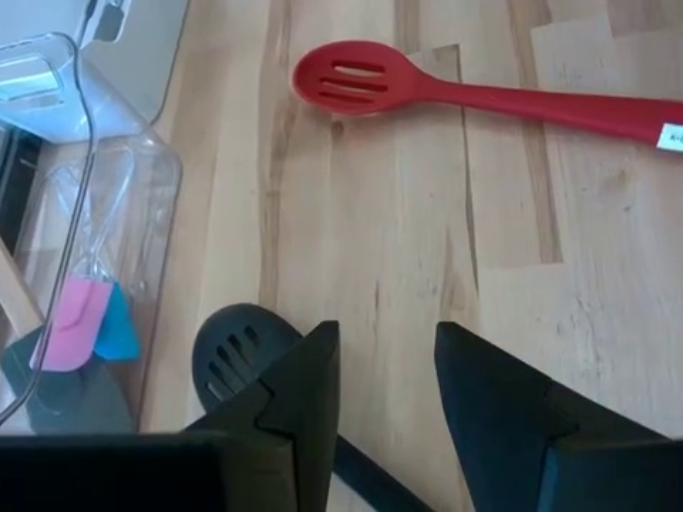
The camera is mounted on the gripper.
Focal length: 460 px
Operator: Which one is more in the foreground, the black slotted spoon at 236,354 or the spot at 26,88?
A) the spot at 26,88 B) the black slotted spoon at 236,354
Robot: B
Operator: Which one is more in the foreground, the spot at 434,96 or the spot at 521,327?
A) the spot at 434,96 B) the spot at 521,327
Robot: B
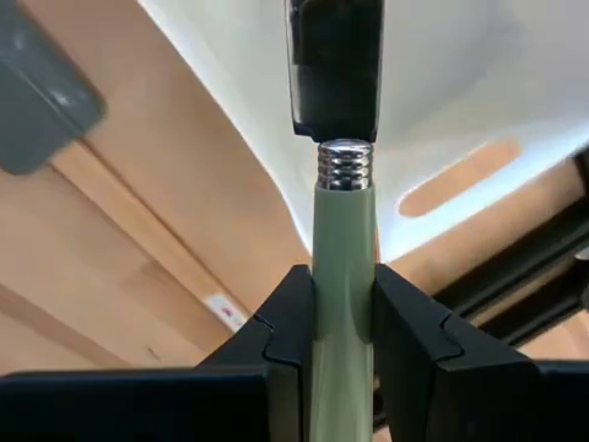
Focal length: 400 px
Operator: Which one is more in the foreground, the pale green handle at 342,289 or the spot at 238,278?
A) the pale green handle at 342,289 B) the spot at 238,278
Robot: A
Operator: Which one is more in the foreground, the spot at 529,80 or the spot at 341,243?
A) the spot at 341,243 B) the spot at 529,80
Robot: A
